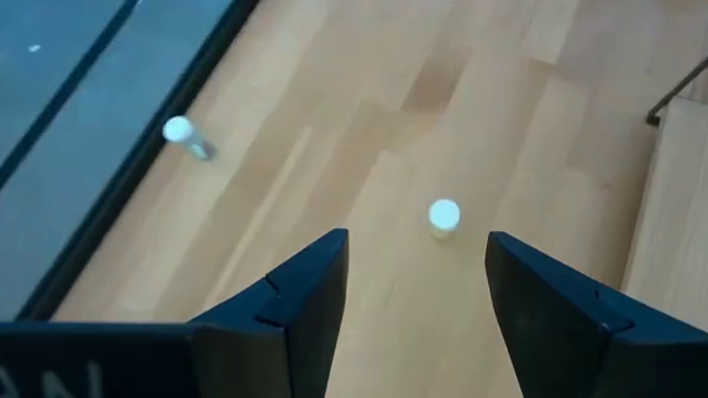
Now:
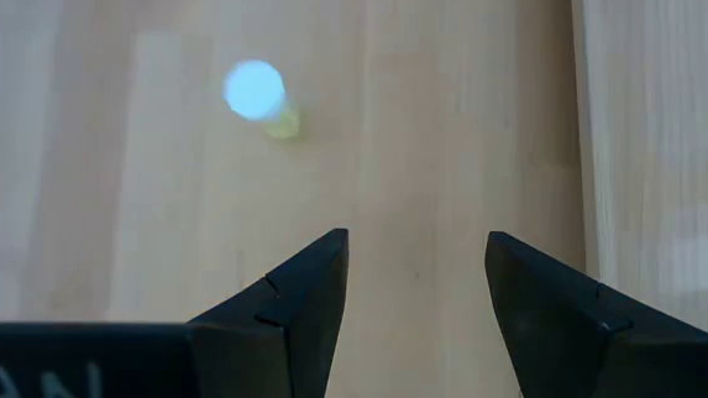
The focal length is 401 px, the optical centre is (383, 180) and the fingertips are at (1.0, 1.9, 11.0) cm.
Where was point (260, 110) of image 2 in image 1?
[444, 226]
